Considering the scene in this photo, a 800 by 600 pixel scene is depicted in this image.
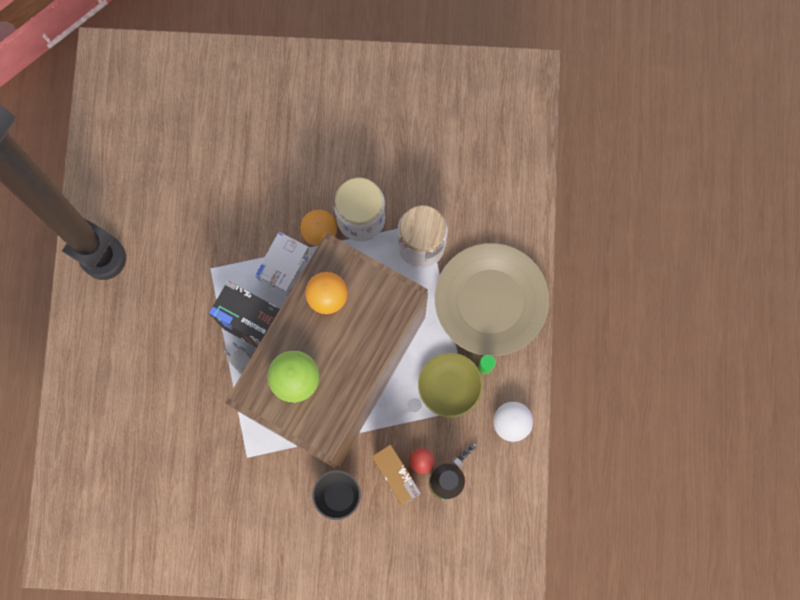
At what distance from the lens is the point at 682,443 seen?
2.81m

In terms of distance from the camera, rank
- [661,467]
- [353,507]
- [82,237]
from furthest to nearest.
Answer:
[661,467] → [353,507] → [82,237]

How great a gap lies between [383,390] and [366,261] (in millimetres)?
293

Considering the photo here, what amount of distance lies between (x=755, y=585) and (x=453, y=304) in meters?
1.17

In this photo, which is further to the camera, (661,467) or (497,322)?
(661,467)

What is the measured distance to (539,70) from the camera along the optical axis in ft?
7.13

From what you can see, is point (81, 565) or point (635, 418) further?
point (635, 418)

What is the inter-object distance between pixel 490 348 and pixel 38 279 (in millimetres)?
1315

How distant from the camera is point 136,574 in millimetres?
2015

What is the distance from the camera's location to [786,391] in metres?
2.83

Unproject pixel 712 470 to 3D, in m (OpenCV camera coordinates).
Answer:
(0.730, 0.398, 2.794)

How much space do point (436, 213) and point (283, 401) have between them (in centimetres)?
41.5

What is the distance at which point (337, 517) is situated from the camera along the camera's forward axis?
195.6 cm

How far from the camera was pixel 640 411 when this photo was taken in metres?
2.82

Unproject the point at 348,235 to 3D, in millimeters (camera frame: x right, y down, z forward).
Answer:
(-90, -113, 2090)

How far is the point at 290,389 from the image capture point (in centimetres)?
176.6

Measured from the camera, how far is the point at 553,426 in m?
2.81
